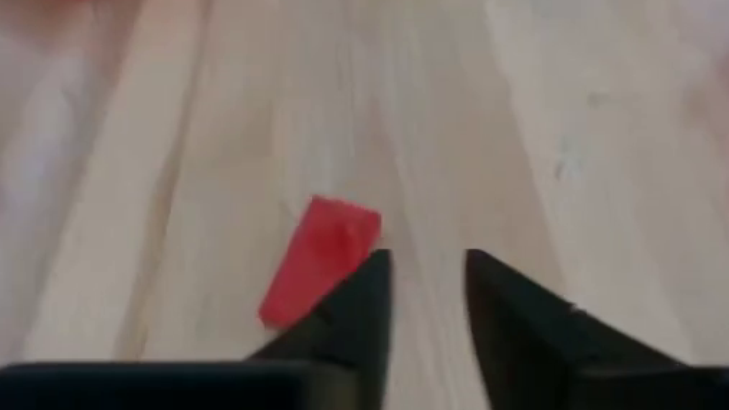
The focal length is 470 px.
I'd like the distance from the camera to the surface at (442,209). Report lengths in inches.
9.2 inches
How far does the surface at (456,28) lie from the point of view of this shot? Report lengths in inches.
12.1 inches
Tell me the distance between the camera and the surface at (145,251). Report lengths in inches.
8.7 inches
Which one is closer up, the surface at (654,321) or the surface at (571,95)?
the surface at (654,321)
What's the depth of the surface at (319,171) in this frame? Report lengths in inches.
9.6 inches
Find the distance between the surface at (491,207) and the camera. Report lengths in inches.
9.2 inches
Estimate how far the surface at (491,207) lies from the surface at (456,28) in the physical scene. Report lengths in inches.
5.5 inches
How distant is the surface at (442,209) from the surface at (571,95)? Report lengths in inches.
4.6 inches
